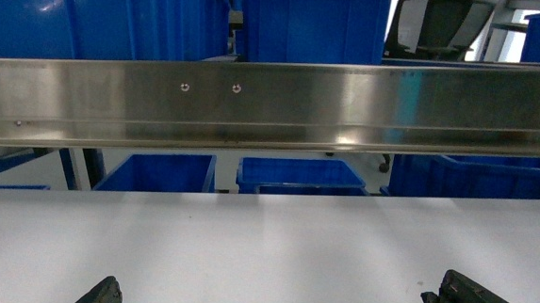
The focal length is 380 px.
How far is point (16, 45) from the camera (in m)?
0.417
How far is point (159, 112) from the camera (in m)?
0.434
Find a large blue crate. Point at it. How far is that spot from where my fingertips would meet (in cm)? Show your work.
Where the fingertips would meet: pixel (281, 289), depth ~ 10.0 cm
Large blue crate: pixel (296, 23), depth ~ 86.6 cm
Ahead = object depth - fingertip depth = 86.6 - 10.0 = 76.6 cm
Right of the fingertips ~ 10.1 cm
Down from the fingertips ~ -43.4 cm
Total distance = sqrt(ahead**2 + right**2 + down**2) = sqrt(76.6**2 + 10.1**2 + (-43.4)**2) = 88.6 cm
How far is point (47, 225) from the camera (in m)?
0.462
